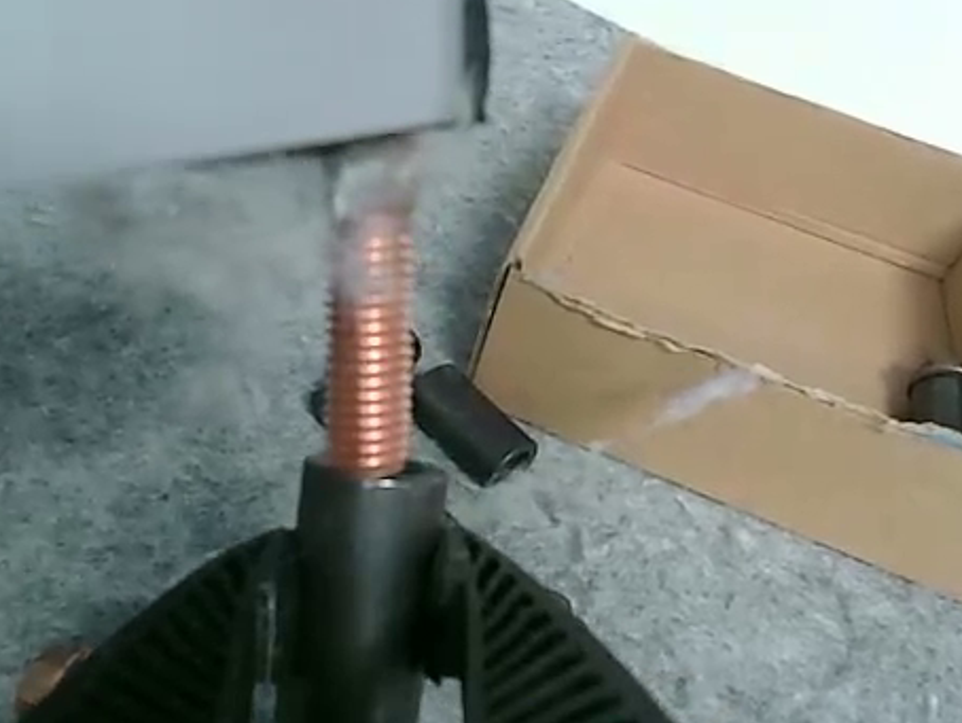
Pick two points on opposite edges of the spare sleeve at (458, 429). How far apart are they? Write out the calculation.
True size ≈ 1.9 cm
Edges: (440, 448), (490, 399)
Size in the image = √((490 - 440)² + (448 - 399)²) = 70 px
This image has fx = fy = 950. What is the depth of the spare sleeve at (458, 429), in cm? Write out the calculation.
Distance = focal length · true size / size in the image = 950 · 1.9 / 70 = 25.8 cm
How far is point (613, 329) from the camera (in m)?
0.236
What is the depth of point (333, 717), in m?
0.124
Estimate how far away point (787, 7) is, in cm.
42.6
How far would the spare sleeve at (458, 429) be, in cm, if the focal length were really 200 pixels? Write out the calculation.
Distance = focal length · true size / size in the image = 200 · 1.9 / 70 = 5.4 cm
